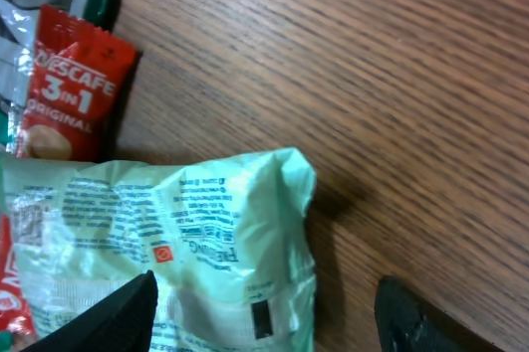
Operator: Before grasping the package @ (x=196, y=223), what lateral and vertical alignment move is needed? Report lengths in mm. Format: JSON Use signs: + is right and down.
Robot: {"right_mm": -18, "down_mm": -25}
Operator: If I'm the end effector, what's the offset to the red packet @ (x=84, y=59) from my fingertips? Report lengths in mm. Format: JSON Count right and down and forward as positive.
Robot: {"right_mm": -67, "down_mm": -60, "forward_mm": 53}
